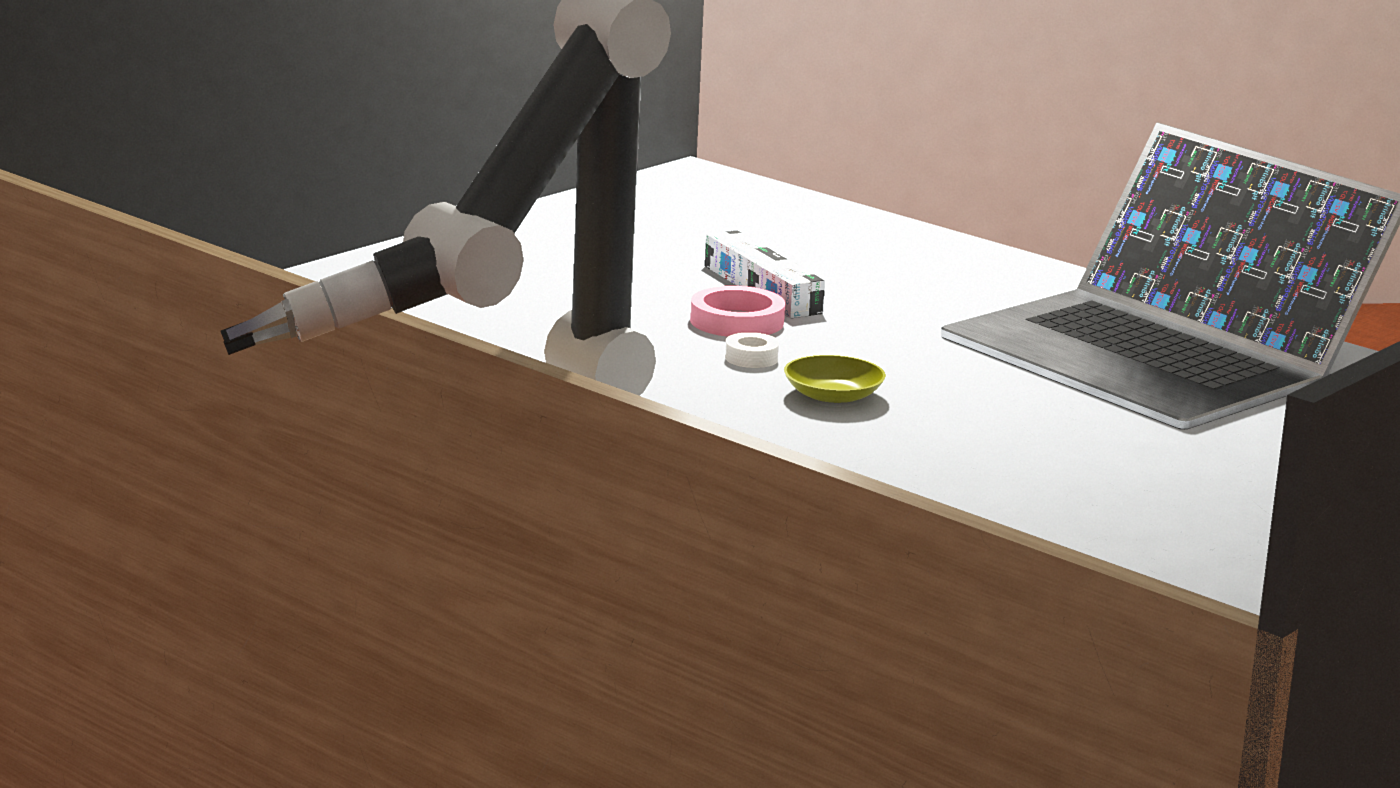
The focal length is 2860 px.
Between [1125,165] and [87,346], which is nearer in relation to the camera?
[87,346]

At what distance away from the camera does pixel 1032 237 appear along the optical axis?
5933mm

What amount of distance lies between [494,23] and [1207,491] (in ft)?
3.661

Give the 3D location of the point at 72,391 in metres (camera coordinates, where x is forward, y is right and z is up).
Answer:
(2.811, -0.618, 0.002)

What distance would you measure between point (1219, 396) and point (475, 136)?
98.2 cm

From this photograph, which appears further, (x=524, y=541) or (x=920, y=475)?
(x=920, y=475)

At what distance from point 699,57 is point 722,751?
5.081 feet

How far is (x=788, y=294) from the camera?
3.148 meters

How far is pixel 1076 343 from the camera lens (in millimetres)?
3082

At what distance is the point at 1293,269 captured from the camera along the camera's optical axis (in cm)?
308.9

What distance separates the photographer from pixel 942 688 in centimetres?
215.8

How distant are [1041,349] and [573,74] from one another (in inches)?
30.74

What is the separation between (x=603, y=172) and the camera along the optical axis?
2564mm

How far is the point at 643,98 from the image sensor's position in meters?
3.634

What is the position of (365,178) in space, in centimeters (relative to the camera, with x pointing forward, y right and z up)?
(329.4, -38.6, 24.9)

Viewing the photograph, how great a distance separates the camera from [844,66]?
574.3 centimetres

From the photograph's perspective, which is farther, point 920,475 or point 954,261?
point 954,261
